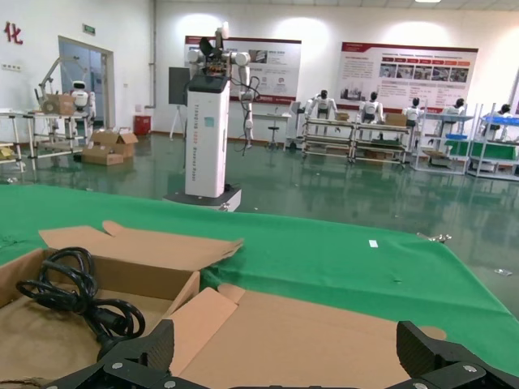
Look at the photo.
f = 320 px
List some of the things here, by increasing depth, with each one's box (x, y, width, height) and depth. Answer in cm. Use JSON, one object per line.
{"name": "black power cable", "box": [16, 247, 129, 113], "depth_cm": 36.2}
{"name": "brown cardboard box", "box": [170, 284, 239, 105], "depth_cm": 37.1}
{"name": "brown cardboard box", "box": [0, 222, 241, 158], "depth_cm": 44.9}
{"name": "white robot", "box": [165, 23, 91, 189], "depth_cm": 256.3}
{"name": "metal workbench", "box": [0, 112, 28, 61], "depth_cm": 370.6}
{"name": "brown cardboard box", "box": [41, 94, 34, 22], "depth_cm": 415.4}
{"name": "brown cardboard box", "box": [82, 143, 41, 22], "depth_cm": 460.9}
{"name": "brown cardboard box", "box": [91, 131, 47, 27], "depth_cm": 492.2}
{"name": "white robot", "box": [402, 97, 22, 51], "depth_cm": 571.7}
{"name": "brown cardboard box", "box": [384, 113, 23, 14], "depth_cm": 581.5}
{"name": "white robot", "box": [357, 92, 27, 47], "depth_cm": 588.2}
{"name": "white robot", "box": [306, 90, 31, 45], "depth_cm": 597.3}
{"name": "wall poster board", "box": [335, 42, 143, 70], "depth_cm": 601.0}
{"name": "wall poster board", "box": [184, 36, 118, 69], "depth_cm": 641.4}
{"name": "red box", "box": [134, 115, 17, 20], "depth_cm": 675.7}

